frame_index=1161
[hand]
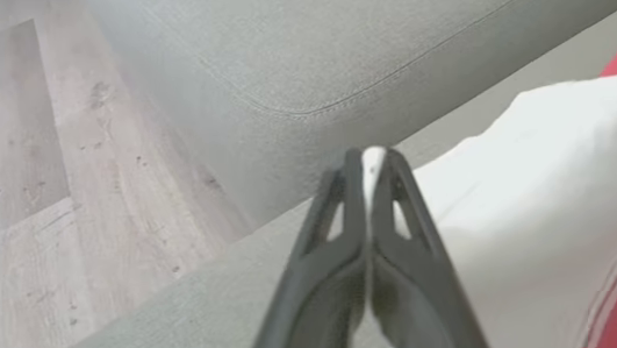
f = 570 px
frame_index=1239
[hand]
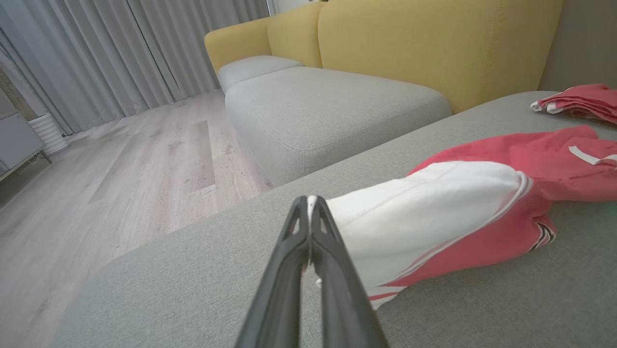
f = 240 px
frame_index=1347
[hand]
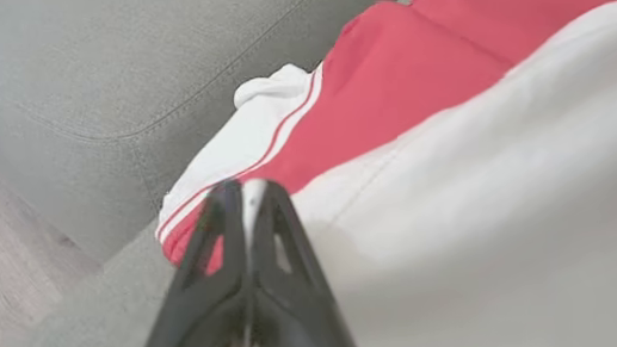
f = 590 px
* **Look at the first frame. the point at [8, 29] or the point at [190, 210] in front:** point at [190, 210]
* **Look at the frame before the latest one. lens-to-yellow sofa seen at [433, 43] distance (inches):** 29.1
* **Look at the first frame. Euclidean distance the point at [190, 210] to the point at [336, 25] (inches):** 20.5
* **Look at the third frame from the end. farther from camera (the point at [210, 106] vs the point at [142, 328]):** point at [210, 106]
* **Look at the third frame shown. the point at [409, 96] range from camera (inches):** 10.9
